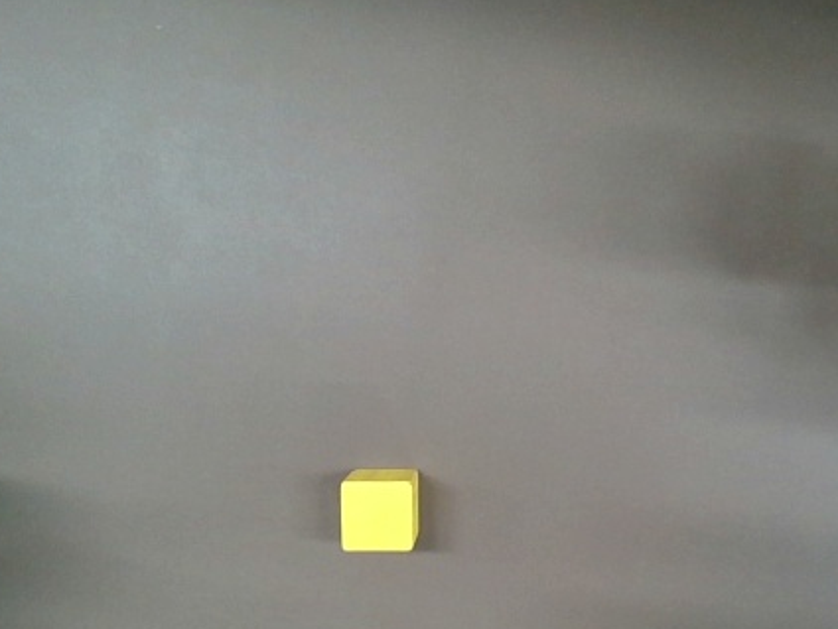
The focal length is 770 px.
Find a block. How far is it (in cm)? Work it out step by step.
Location: (381, 511)
Edges: (340, 511), (419, 511)
Size in pixels = 419 − 340 = 79 px
Real size ≈ 5.4 cm
Distance from the camera = focal length × real size ÷ size in pixels = 770 × 5.4 ÷ 79 = 52.6 cm
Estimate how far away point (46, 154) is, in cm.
54.9
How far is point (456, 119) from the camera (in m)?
0.540
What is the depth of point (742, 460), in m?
0.565
